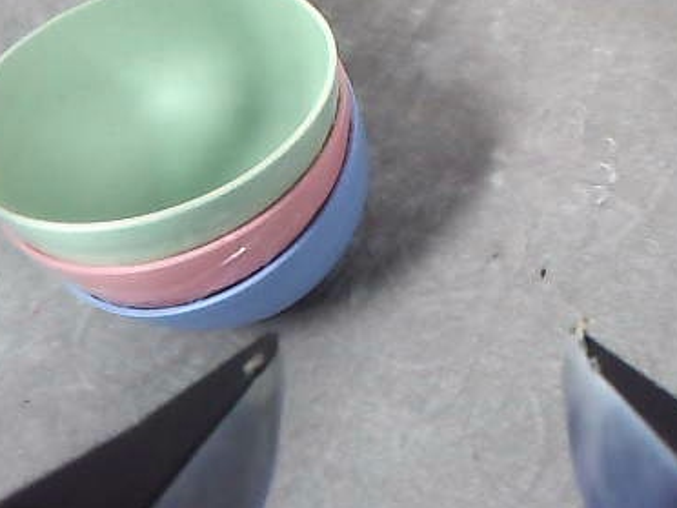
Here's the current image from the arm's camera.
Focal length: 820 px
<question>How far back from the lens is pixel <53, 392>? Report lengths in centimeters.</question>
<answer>About 42.6 cm</answer>
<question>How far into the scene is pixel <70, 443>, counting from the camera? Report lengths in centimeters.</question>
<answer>About 40.9 cm</answer>
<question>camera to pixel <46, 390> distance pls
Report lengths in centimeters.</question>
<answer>About 42.7 cm</answer>
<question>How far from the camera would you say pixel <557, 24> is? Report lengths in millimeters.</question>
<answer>About 423 mm</answer>
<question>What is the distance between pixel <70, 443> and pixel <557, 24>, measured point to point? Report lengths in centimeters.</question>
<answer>About 32.0 cm</answer>
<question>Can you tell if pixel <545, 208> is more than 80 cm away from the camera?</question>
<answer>No</answer>
